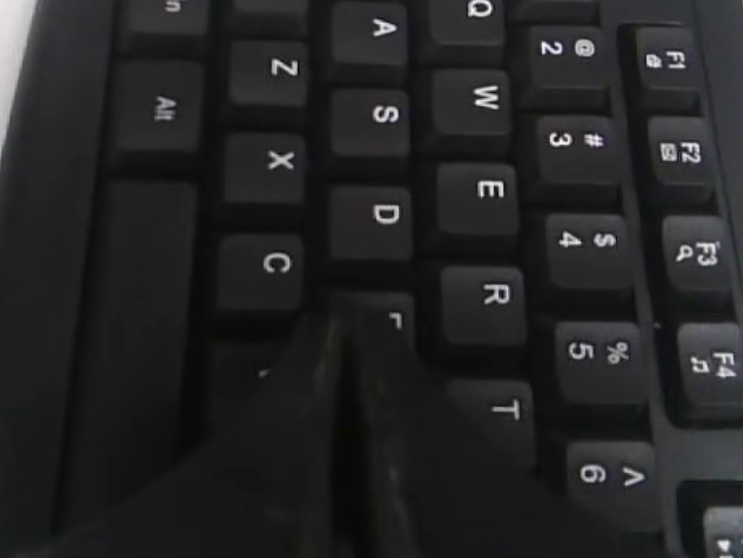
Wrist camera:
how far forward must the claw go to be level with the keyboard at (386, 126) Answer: Roughly 40 mm.
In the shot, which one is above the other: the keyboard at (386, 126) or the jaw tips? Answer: The keyboard at (386, 126).
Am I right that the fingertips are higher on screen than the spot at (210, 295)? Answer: No.
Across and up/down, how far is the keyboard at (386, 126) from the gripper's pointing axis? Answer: Right by 8 mm; up by 34 mm.
